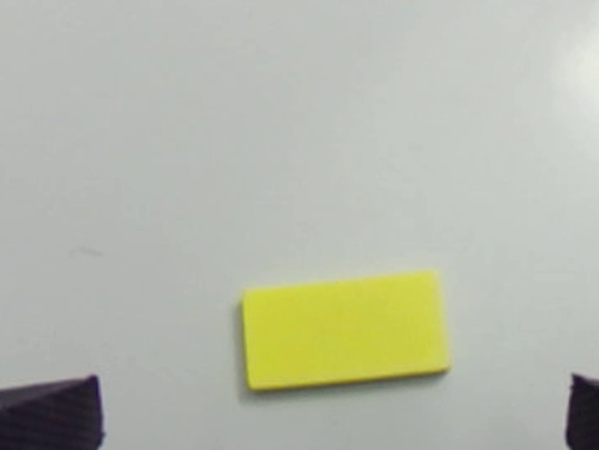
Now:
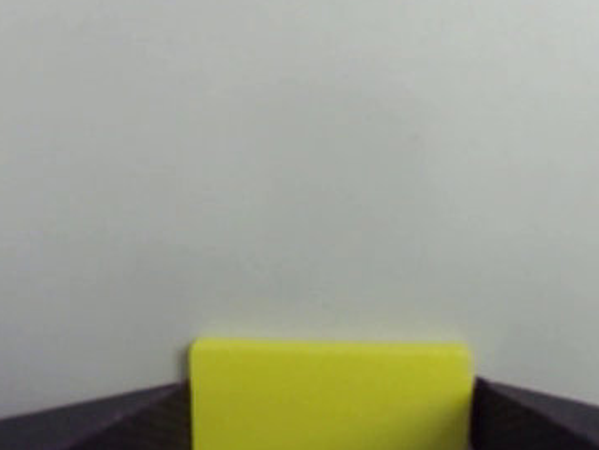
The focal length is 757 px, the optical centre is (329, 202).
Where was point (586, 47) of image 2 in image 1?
[521, 81]
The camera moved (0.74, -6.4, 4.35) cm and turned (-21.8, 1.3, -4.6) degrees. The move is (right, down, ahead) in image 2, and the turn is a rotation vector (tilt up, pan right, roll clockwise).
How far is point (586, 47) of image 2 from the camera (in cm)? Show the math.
In image 1: (521, 81)
Lens distortion: too large to triangulate
Depth by eye ≈ 10.9 cm
